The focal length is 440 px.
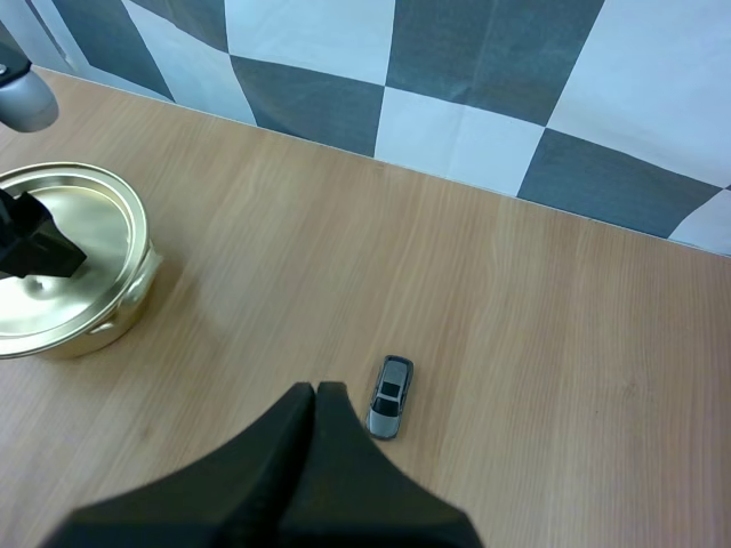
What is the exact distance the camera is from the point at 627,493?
34.0cm

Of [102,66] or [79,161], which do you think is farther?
[102,66]

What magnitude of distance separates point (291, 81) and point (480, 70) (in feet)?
0.62

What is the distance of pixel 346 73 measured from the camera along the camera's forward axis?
428 millimetres

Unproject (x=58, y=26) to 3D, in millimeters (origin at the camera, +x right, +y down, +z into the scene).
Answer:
(-421, -343, 598)

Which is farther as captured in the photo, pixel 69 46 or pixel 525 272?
pixel 69 46

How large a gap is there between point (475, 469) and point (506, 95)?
320 millimetres

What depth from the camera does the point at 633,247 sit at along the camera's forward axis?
0.44m

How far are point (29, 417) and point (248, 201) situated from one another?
10.29 inches

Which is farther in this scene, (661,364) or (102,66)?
(102,66)

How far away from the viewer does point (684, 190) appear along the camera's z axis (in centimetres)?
39.6

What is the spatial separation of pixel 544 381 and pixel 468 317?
0.08 metres

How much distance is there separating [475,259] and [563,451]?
18.3 cm

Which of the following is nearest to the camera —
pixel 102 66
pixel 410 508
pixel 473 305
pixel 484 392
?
pixel 410 508

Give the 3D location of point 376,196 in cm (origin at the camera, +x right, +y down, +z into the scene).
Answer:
(0.8, -8.5, 45.9)

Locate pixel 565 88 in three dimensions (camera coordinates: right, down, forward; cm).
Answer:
(16.6, -16.0, 36.9)

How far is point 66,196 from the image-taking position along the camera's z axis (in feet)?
1.22

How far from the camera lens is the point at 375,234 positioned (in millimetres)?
438

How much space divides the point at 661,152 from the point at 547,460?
0.909 feet

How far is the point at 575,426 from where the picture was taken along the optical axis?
0.36 m

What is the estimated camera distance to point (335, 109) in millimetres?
457

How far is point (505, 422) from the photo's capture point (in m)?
0.36

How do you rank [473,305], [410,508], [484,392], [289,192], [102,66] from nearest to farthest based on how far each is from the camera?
[410,508], [484,392], [473,305], [289,192], [102,66]
